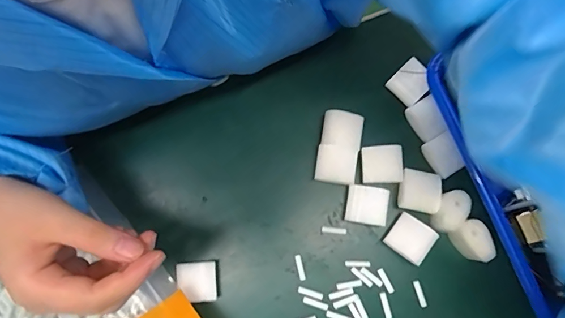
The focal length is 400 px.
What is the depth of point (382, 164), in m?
0.36
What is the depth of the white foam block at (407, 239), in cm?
35.8
